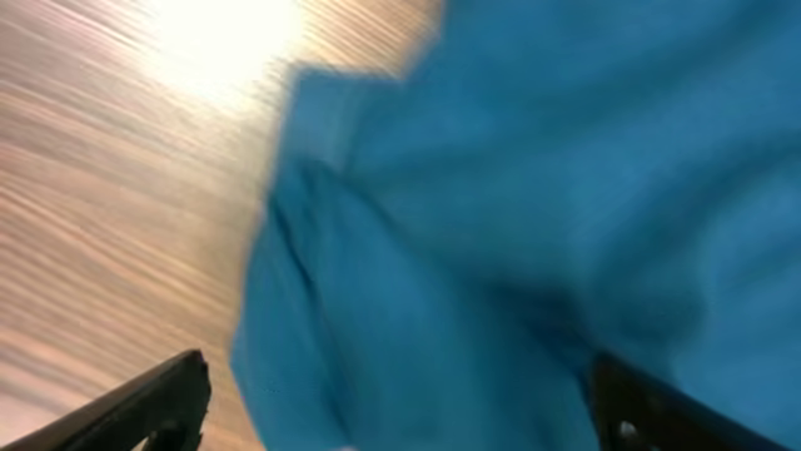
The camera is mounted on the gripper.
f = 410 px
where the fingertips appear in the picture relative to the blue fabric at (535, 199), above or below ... below
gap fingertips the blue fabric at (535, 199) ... 15.5 centimetres
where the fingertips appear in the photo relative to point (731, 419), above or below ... above
